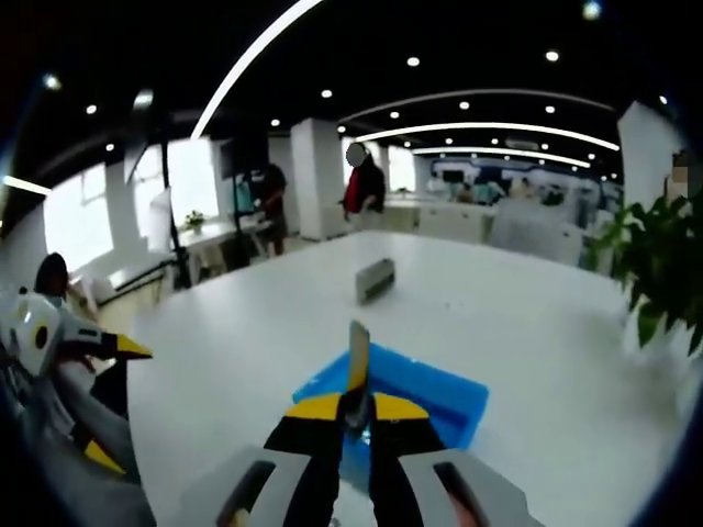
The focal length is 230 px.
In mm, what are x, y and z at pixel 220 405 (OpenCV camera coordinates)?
(-181, 171, 241)

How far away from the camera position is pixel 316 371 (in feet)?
1.026

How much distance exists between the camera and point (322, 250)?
933 mm

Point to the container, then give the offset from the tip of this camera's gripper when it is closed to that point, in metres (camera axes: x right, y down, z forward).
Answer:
[439, 401], offset (0.094, 0.080, 0.104)

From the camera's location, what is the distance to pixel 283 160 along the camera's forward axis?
4.228 m

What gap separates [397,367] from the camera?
0.261 m

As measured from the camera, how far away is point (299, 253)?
3.039ft

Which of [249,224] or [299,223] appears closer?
[249,224]

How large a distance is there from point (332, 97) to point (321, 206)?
6.587 feet

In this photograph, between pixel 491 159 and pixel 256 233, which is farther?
pixel 491 159

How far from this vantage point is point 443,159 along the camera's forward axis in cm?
500.9

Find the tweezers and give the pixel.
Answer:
(357,351)

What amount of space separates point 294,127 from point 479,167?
4.201m

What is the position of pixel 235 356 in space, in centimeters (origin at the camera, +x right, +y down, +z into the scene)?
(-20.1, 13.1, 34.1)

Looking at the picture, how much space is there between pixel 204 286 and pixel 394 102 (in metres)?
3.847

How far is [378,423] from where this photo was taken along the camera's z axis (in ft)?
0.250

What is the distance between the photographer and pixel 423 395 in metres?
0.243

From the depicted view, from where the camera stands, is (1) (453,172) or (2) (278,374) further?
(1) (453,172)

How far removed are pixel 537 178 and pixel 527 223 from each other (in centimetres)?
439.3
